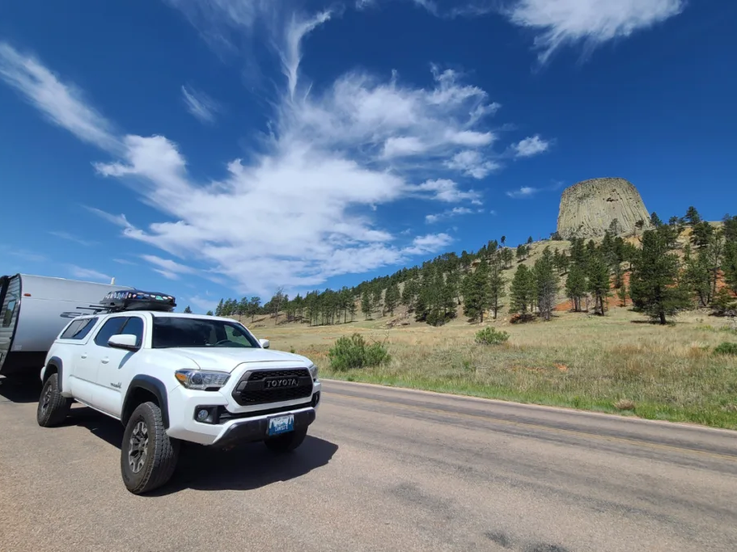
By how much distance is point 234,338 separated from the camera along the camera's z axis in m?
6.35

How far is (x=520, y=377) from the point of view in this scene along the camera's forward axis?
1570 cm

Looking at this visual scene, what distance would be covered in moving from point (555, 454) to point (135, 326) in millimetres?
6802

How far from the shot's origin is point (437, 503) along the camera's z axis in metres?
4.04

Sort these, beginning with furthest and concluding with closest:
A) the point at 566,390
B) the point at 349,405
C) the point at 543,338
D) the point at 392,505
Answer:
the point at 543,338 → the point at 566,390 → the point at 349,405 → the point at 392,505

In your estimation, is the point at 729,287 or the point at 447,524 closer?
the point at 447,524

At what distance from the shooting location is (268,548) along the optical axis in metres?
3.11

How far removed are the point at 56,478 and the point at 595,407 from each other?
12.1m

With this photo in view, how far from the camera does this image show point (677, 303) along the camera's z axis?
155 ft

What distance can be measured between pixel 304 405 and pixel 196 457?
78.9 inches

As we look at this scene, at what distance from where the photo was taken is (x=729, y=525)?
12.1 feet

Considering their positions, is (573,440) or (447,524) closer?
(447,524)

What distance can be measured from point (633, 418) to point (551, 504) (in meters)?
7.48

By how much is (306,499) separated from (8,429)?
6.21 metres

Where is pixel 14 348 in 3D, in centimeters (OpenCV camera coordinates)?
(-810, 169, 885)

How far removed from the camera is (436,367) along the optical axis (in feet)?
65.0

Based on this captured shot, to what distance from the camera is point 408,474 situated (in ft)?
16.0

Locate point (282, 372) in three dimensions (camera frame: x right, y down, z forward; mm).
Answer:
(-1063, 1208, 4721)

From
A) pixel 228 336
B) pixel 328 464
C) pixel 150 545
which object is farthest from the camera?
pixel 228 336

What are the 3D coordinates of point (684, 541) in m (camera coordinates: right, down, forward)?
(2.87, 2.42, 3.35)

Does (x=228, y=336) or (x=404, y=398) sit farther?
(x=404, y=398)

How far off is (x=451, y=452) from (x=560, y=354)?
18.6m

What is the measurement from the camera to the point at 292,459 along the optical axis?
539cm
